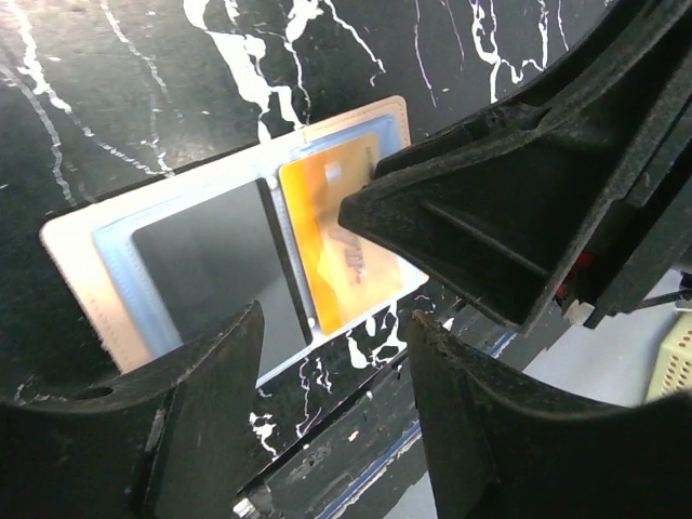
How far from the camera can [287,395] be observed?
0.714 ft

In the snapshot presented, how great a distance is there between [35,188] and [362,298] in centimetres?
14.4

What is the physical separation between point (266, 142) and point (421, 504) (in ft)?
1.037

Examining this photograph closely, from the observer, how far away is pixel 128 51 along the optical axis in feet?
0.434

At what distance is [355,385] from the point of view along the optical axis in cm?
24.7

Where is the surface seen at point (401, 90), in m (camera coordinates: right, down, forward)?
(0.030, -0.082, 0.201)

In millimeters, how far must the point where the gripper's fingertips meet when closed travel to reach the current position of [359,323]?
87

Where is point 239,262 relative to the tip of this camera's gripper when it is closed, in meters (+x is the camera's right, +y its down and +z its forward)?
(-0.038, -0.019, 0.019)

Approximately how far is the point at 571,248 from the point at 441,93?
0.131 metres

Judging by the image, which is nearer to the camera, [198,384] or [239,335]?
[198,384]

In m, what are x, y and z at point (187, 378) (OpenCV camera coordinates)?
(-0.029, 0.023, 0.082)

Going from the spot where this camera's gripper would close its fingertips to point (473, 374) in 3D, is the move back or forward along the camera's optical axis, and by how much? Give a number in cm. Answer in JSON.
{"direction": "back", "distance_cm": 6.3}

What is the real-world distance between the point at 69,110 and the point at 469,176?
0.124 m

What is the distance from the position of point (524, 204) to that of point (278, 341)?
0.118 m

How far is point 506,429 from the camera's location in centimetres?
6.0

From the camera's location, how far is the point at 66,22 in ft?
0.397

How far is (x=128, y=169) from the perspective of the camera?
0.142m

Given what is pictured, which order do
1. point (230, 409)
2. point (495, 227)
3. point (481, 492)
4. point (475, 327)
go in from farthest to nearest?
point (475, 327)
point (495, 227)
point (230, 409)
point (481, 492)

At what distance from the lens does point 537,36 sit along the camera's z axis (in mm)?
250

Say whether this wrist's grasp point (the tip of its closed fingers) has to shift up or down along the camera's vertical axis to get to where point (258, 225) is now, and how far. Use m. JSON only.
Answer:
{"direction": "up", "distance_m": 0.034}

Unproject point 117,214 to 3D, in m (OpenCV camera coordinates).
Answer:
(-0.074, -0.016, 0.141)

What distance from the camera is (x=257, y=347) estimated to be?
13.8 centimetres

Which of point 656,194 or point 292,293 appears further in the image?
point 292,293

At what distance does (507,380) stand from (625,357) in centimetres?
60.1

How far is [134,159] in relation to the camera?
143 mm

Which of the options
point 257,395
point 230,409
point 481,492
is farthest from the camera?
point 257,395
